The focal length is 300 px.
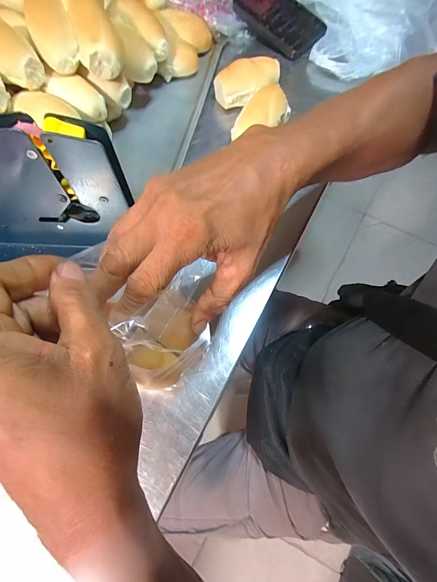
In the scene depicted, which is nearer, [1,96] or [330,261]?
[1,96]

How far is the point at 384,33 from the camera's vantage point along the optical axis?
47.8 cm

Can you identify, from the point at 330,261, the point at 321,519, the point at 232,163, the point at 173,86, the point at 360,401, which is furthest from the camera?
the point at 330,261

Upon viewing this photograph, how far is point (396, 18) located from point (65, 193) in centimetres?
51.8

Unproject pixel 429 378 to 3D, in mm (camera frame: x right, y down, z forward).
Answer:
(162, 71, 225)

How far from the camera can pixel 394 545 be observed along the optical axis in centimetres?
18.6

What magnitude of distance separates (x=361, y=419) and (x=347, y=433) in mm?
21

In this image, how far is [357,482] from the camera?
24.3cm

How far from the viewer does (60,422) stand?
4.13 inches

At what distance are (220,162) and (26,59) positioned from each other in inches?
10.98

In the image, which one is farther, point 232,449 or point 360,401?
point 232,449

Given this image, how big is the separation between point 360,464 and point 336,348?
0.14m

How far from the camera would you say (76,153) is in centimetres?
23.8

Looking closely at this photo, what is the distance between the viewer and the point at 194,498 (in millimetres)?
440

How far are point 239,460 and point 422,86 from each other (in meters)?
0.50

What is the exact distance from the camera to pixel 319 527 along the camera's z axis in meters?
0.38

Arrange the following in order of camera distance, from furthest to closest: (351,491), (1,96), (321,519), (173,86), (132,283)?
(173,86) > (321,519) > (1,96) > (351,491) > (132,283)

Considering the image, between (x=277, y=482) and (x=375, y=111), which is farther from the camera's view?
(x=277, y=482)

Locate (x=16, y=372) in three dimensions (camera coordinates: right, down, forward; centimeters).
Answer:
(-7.7, 3.3, 10.9)

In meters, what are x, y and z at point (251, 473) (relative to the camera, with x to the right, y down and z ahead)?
(0.051, 0.298, 0.439)

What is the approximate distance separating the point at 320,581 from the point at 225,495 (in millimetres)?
645

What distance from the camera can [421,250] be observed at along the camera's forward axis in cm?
114.6

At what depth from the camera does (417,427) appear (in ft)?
0.68
